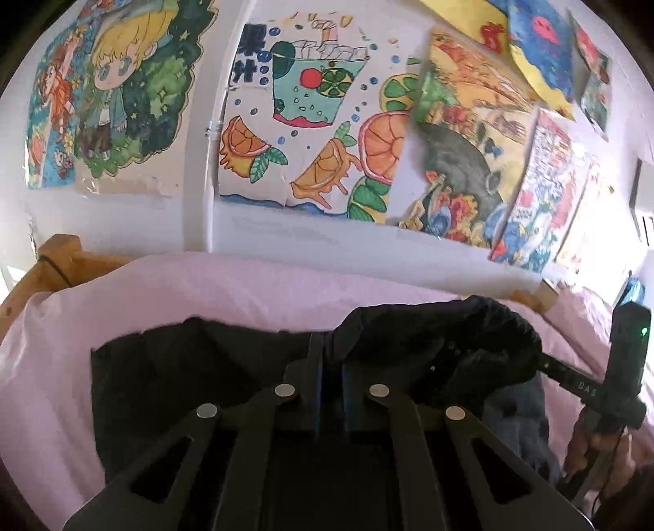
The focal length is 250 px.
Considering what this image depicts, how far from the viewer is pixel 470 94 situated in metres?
0.272

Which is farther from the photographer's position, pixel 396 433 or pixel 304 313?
pixel 304 313

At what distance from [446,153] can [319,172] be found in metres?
0.205

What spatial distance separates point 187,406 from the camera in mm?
123

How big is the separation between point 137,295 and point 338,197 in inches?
11.48

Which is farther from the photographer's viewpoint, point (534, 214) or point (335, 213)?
point (534, 214)

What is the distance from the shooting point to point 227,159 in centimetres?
28.7

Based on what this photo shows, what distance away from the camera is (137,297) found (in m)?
0.213

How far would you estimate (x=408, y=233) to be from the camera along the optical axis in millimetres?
407

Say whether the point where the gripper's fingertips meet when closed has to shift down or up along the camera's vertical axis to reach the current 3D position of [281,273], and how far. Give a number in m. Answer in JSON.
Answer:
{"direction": "up", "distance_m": 0.036}

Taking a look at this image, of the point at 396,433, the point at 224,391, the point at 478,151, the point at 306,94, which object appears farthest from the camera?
the point at 478,151

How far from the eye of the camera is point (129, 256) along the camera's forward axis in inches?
13.23

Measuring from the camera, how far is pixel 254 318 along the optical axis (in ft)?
0.825

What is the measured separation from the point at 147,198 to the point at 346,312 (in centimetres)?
34.1

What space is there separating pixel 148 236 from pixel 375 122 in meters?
0.389

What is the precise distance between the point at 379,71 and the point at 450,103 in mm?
121

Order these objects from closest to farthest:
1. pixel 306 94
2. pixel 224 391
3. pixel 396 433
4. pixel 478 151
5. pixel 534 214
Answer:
pixel 396 433
pixel 224 391
pixel 306 94
pixel 478 151
pixel 534 214

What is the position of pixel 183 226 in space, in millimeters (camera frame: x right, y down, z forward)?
(-222, -74, 332)

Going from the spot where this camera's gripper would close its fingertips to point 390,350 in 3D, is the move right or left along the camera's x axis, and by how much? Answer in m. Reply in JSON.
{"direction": "right", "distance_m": 0.036}

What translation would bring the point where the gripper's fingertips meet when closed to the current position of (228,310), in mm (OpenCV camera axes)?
(-106, 3, 117)

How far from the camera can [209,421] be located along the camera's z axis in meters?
0.061

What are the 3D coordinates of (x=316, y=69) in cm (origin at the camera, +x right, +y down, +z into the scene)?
(-1.6, -26.4, 24.1)

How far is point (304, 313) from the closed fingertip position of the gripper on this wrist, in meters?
0.159

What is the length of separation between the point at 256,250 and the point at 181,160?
0.180 metres

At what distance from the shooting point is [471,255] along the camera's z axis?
1.483 ft

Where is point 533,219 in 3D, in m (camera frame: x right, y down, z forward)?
(0.465, -0.126, 0.417)

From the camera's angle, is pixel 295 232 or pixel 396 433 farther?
pixel 295 232
